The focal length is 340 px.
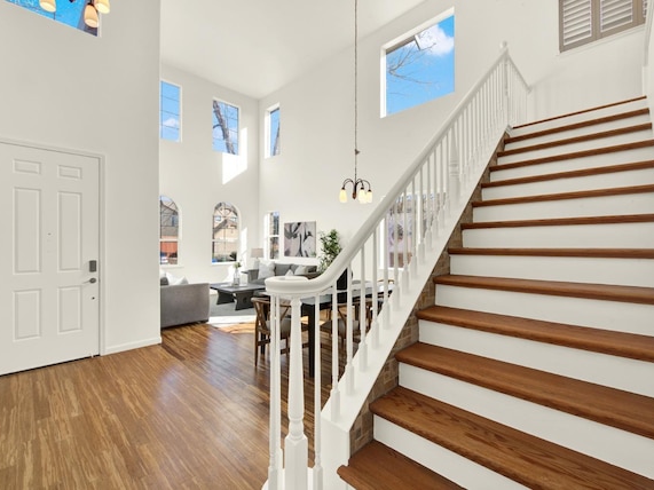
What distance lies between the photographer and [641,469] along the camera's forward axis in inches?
45.3

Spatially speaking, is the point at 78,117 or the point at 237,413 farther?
the point at 78,117

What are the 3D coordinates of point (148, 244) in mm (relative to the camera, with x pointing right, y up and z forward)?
(-2181, 6, 4130)

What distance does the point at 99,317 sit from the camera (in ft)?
12.2

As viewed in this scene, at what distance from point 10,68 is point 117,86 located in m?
0.91

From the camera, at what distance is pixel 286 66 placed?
7.78 meters

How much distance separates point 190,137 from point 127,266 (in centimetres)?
504

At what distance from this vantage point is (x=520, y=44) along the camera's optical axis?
4801mm

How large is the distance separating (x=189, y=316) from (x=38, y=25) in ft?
12.6

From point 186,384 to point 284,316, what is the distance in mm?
1061

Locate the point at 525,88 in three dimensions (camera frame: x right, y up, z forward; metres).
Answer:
(2.61, 2.06, 4.54)

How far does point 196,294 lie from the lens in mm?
5254

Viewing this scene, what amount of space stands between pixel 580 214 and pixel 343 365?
2.30 m

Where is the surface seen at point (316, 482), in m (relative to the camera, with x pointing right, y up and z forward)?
(-0.04, -1.01, 1.44)

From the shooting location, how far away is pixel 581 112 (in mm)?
3411

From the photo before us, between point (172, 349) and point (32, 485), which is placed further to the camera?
point (172, 349)

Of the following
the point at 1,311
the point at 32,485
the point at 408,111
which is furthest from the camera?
the point at 408,111

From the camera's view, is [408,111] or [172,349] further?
[408,111]

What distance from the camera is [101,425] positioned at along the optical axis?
7.72 feet

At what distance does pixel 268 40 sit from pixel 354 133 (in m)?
2.46

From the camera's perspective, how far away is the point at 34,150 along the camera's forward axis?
11.0 feet

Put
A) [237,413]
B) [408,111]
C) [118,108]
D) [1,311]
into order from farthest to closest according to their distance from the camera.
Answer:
[408,111] > [118,108] > [1,311] > [237,413]

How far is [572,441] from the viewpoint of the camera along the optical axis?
1284 millimetres
